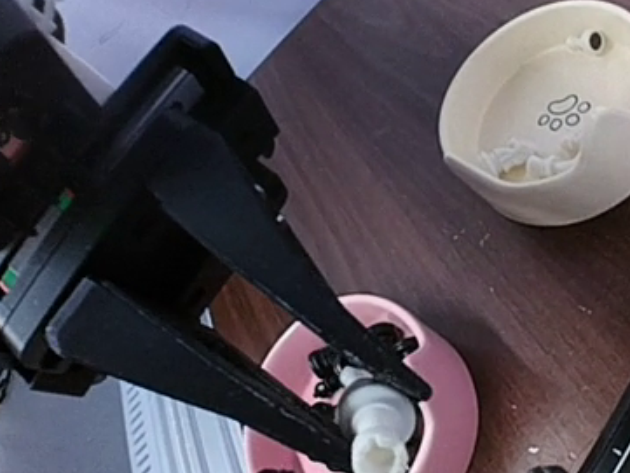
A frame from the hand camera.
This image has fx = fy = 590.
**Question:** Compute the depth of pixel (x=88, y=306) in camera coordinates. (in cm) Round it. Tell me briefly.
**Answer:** From the lens, pixel (x=88, y=306) is about 12 centimetres away.

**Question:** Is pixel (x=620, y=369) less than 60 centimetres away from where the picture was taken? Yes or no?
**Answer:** yes

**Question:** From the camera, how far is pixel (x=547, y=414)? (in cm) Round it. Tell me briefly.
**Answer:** The depth of pixel (x=547, y=414) is 24 centimetres.

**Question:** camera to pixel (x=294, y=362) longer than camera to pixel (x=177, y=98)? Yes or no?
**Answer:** yes

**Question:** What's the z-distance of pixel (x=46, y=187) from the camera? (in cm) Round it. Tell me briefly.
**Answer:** In camera coordinates, pixel (x=46, y=187) has a depth of 10 centimetres.

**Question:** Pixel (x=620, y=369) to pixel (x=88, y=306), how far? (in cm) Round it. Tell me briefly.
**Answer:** As the crow flies, pixel (x=620, y=369) to pixel (x=88, y=306) is 21 centimetres.

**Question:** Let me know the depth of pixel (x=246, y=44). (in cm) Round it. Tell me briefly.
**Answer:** Pixel (x=246, y=44) sits 68 centimetres from the camera.

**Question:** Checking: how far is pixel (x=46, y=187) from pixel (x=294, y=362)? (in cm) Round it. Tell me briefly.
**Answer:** The straight-line distance between pixel (x=46, y=187) and pixel (x=294, y=362) is 25 centimetres.

